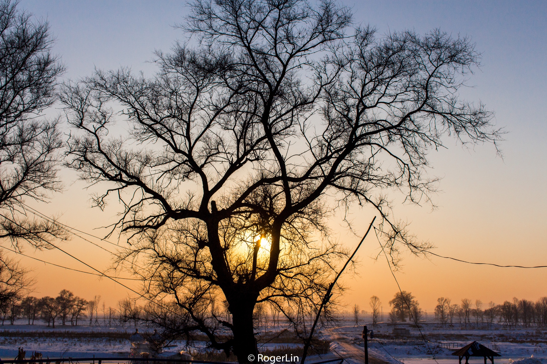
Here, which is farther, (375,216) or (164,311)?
(164,311)

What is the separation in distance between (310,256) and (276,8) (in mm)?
7564

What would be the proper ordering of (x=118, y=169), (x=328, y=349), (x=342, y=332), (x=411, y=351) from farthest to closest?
(x=342, y=332) > (x=411, y=351) > (x=328, y=349) > (x=118, y=169)

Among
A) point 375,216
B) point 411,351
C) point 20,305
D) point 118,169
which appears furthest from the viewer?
point 411,351

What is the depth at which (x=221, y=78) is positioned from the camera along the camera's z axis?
1089cm

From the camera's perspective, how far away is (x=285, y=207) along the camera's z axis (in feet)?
34.1

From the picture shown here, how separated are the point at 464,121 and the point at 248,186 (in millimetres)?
6827

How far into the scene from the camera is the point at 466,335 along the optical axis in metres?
65.3

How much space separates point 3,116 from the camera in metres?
12.3

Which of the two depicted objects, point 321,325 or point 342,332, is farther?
point 342,332

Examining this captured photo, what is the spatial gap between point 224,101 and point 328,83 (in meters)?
3.32

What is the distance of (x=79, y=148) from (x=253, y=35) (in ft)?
20.4

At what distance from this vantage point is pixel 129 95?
1133 cm

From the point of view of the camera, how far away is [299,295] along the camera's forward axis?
10.9 m

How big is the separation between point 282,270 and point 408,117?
5955 mm

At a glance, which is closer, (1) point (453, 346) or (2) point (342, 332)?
(1) point (453, 346)

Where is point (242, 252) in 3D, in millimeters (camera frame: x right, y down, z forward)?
(-1040, 2356, 11969)

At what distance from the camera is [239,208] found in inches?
446

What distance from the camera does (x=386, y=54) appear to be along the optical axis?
10.4 m

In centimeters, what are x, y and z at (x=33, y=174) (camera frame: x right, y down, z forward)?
(-915, -30, 1368)

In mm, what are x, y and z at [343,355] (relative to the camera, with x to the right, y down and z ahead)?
(5159, 12911, 26562)

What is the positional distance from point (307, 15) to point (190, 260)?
8.32m

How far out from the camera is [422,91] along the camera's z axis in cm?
1048
